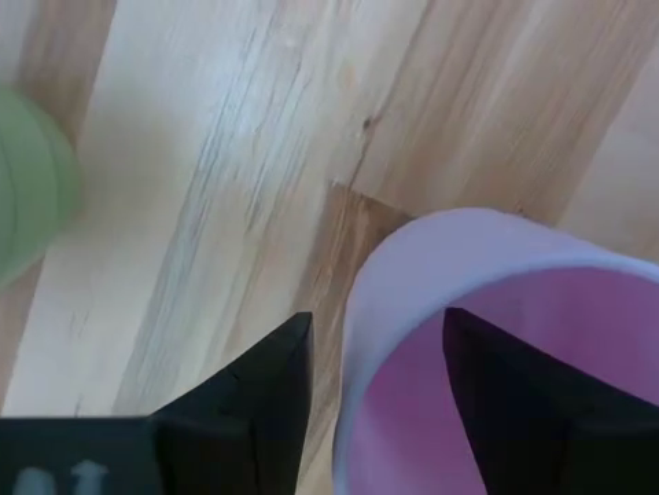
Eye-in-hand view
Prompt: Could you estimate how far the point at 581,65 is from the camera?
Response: 15.3 cm

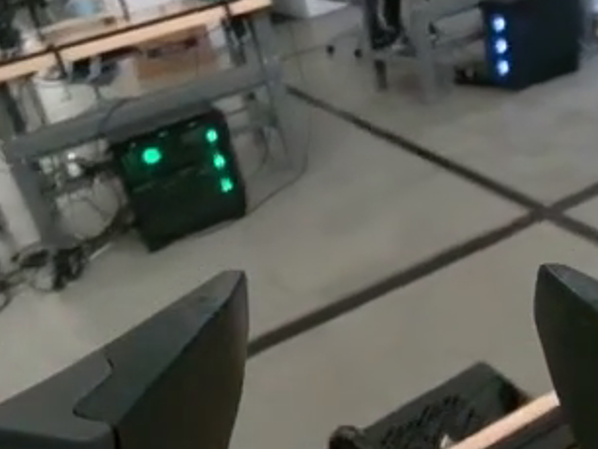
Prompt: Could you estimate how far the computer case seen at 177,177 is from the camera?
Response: 262.3 cm

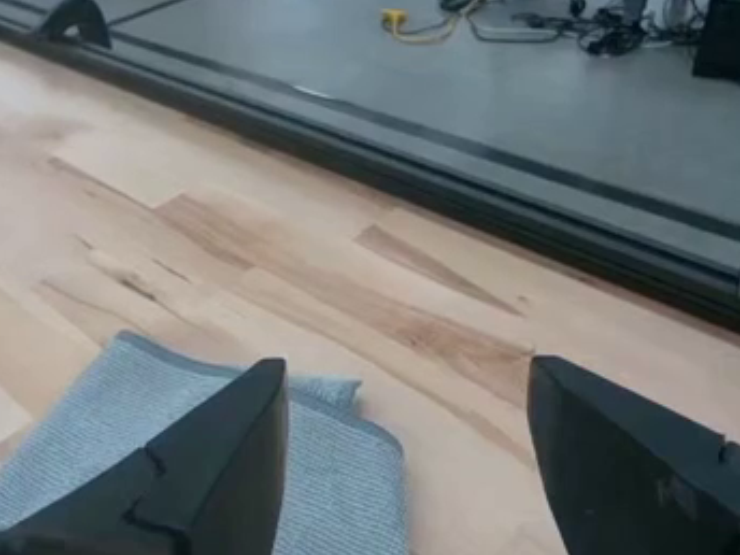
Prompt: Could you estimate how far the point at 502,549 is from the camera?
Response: 24.2 cm

